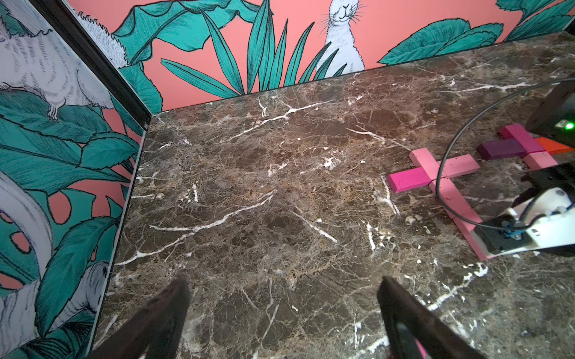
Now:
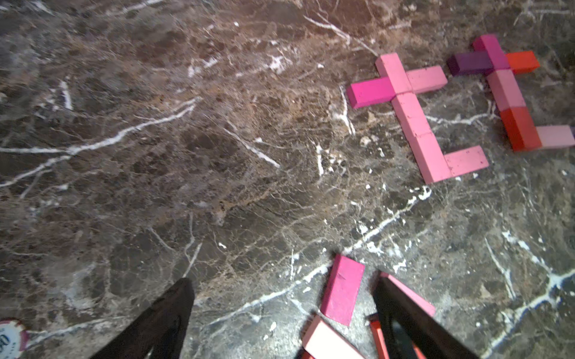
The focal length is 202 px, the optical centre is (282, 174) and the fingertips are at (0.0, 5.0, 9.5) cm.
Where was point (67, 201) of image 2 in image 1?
[190, 265]
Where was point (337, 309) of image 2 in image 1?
out of view
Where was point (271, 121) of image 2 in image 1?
[327, 205]
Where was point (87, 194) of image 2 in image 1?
[202, 260]
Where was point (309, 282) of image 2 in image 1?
[373, 353]
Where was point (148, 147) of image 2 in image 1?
[242, 226]
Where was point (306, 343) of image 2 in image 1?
out of view
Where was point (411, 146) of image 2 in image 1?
[455, 224]
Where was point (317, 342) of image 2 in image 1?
out of view
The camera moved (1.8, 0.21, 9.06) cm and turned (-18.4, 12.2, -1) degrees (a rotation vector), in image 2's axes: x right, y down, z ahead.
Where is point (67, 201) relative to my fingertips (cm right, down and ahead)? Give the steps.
Same point in image 1: (190, 265)
Lens distortion: small
With the camera's turn undone = (190, 265) rotated by (18.4, -12.2, 1) degrees = (142, 199)
Shift in x = 142 - 67 = 75 px
Pixels from centre = 142 - 282 = -140 px
Depth = (focal length * move right - pixels from centre * move ahead) / shift = (202 * 1.8 - (-140) * 9.06) / 75 = (363.6 - (-1268.4)) / 75 = 1632 / 75 = 21.8 cm
Right of the camera = (x - centre x) * depth / focal length = (67 - 282) * 21.8 / 202 = -23.2 cm
Down from the camera = (y - centre y) * depth / focal length = (201 - 174) * 21.8 / 202 = 2.9 cm
From the fingertips = (right, down, depth) - fingertips = (-23.2, 2.9, 21.8) - (0.0, 5.0, 9.5) = (-23.2, -2.1, 12.3) cm
If I closed now, would that point be between the fingertips? no
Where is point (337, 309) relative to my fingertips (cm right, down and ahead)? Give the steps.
Same point in image 1: out of view, so can't triangulate
Depth by eye: about 20.9 cm
Right of the camera: about 5.7 cm
Down from the camera: about 13.2 cm
From the fingertips = (right, down, depth) - fingertips = (5.7, 13.2, 20.9) - (0.0, 5.0, 9.5) = (5.7, 8.2, 11.4) cm
If I closed now, would that point be between the fingertips? no
